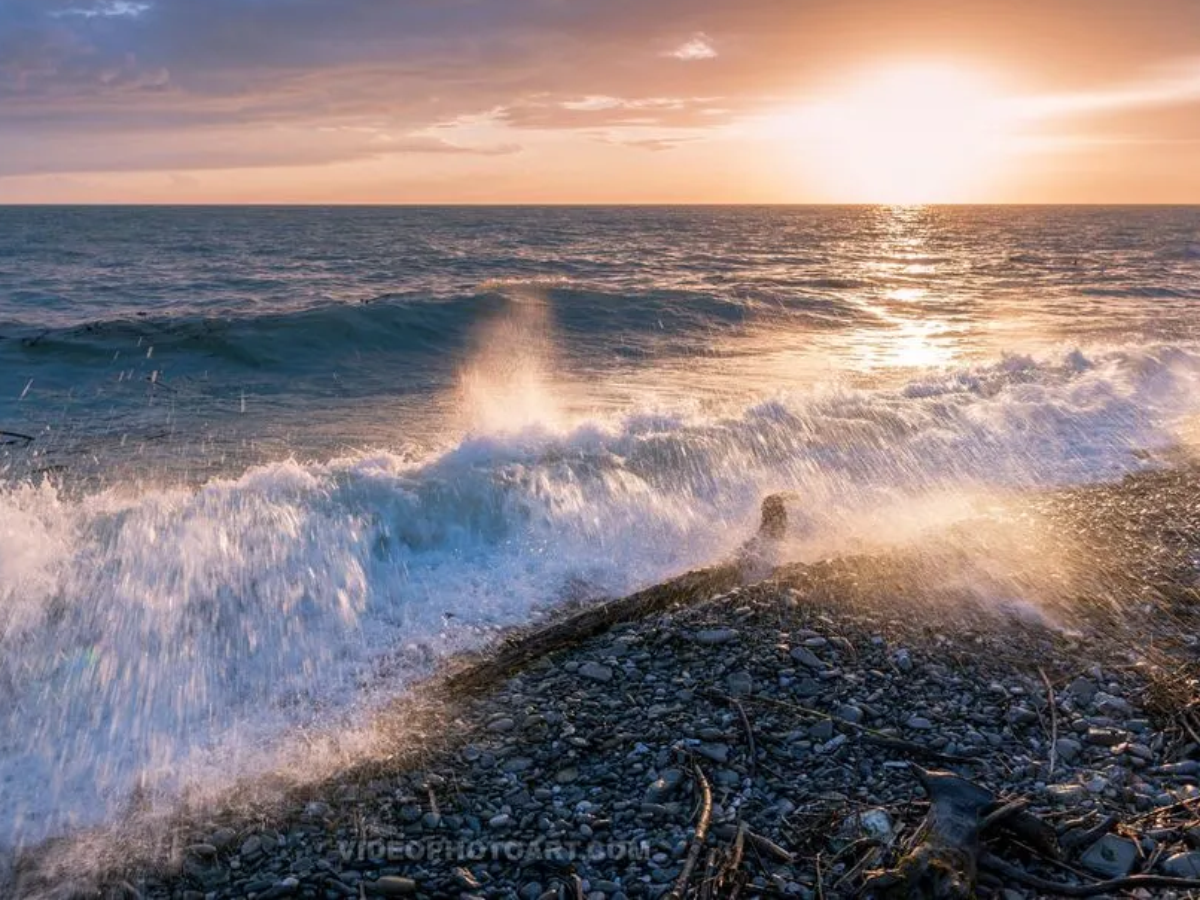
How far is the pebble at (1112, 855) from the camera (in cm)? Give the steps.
Edges: (1080, 855), (1138, 855)
True size ≈ 26.2 cm
Apparent size = 1138 - 1080 = 58 px
Focal length ≈ 850 px
Distance = focal length × true size / apparent size = 850 × 26.2 / 58 = 384.0 cm
